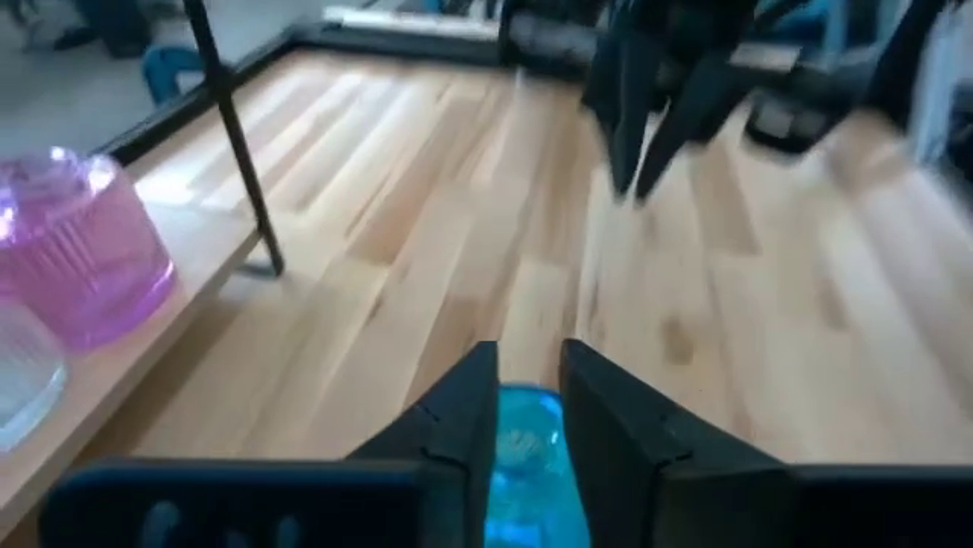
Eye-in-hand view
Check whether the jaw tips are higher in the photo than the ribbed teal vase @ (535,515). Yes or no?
yes

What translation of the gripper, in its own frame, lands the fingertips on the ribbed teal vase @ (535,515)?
0.4 inches to the right / 4.5 inches down / 2.7 inches forward

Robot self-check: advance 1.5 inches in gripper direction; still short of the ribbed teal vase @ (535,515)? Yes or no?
yes

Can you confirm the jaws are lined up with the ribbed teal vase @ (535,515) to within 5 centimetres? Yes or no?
no

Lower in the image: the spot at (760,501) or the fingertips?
the spot at (760,501)

